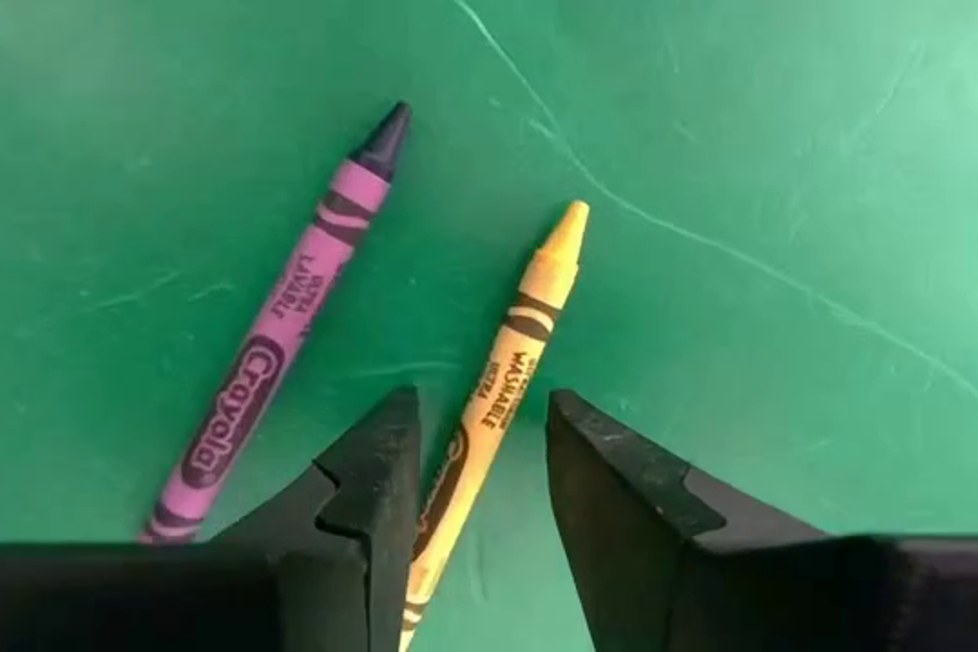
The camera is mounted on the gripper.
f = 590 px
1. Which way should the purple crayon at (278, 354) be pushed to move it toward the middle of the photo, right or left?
right
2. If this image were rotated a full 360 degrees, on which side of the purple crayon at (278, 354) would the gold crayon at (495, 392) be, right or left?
right
